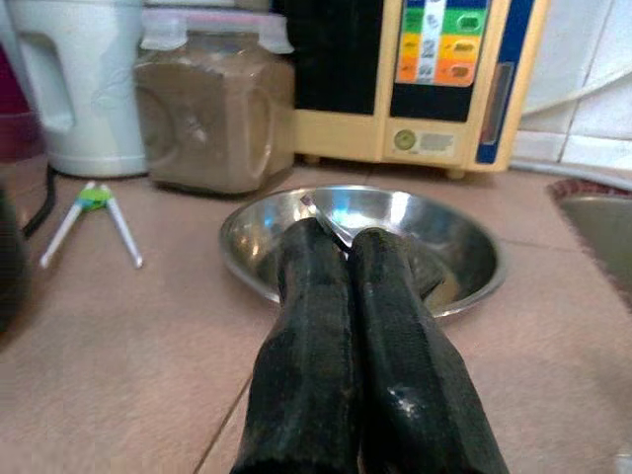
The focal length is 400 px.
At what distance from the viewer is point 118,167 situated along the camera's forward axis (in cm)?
36.4

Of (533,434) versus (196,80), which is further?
(196,80)

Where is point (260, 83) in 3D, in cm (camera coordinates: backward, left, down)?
(-30.9, 4.5, -12.0)

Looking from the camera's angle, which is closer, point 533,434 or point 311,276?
point 311,276

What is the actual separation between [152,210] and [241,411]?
21.1cm

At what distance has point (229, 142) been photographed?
0.313 m

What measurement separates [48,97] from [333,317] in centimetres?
38.7

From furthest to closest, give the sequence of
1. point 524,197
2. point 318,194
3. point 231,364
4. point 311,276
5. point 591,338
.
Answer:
point 524,197
point 318,194
point 591,338
point 231,364
point 311,276

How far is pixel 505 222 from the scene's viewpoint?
0.331m

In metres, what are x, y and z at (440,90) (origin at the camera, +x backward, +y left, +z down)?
(-0.354, -0.109, -0.131)

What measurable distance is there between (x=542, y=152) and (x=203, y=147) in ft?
1.380

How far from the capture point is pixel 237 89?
11.72 inches

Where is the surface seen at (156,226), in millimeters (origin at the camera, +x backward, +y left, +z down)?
(-295, 120, -8)

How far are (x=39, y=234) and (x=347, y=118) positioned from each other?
26.9 cm

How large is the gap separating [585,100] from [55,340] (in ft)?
1.847

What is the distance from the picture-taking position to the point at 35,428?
14.8cm

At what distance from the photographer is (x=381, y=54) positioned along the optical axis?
13.89 inches

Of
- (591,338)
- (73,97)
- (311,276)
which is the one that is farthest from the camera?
(73,97)

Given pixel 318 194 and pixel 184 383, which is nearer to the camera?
pixel 184 383

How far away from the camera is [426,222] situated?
10.91 inches

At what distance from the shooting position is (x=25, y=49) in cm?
33.0

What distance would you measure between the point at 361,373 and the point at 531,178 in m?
0.448

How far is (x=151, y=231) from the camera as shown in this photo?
11.35 inches
